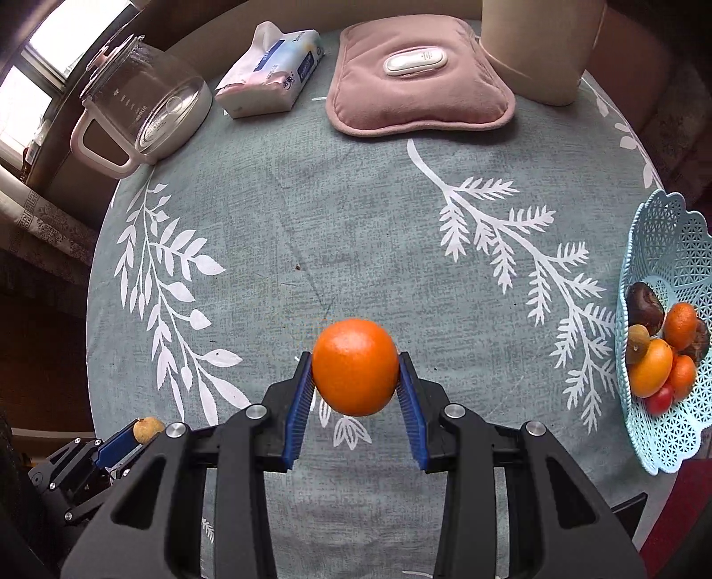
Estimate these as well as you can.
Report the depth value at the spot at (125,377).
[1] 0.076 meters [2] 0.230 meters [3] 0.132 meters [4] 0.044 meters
[2] 0.230 meters
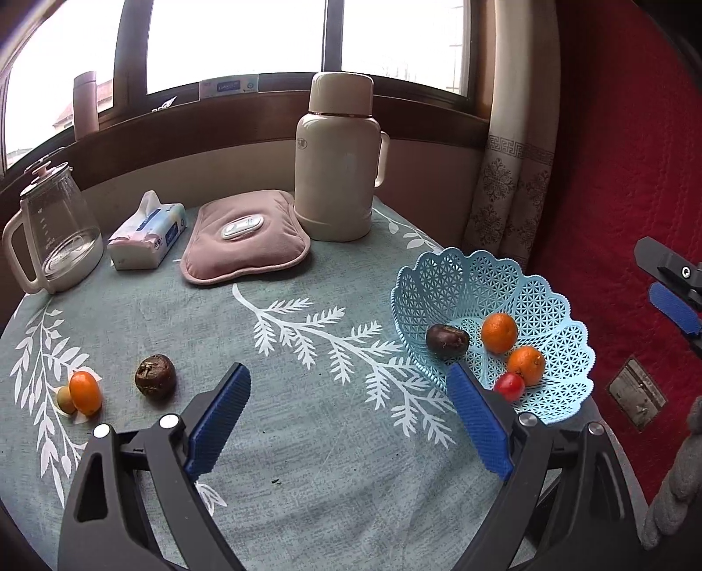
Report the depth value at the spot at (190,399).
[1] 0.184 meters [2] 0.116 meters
[1] 0.184 meters
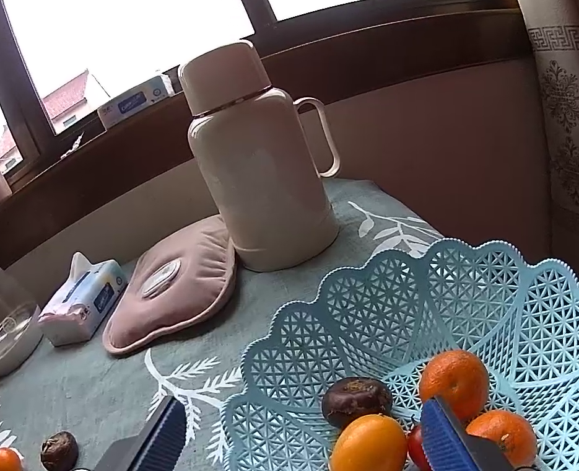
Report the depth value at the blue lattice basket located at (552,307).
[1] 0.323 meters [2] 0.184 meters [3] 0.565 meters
[2] 0.184 meters
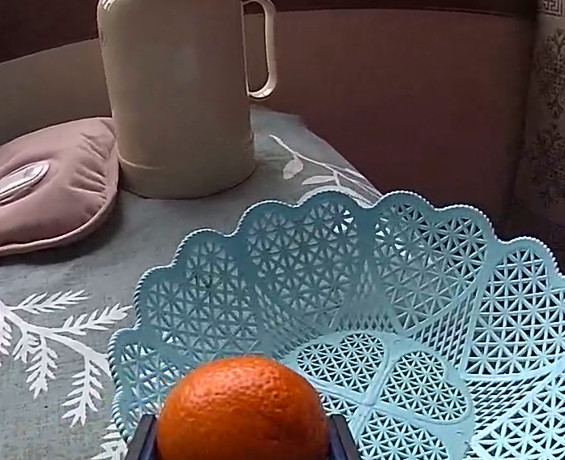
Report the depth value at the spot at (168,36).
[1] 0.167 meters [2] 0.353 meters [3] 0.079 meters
[2] 0.353 meters
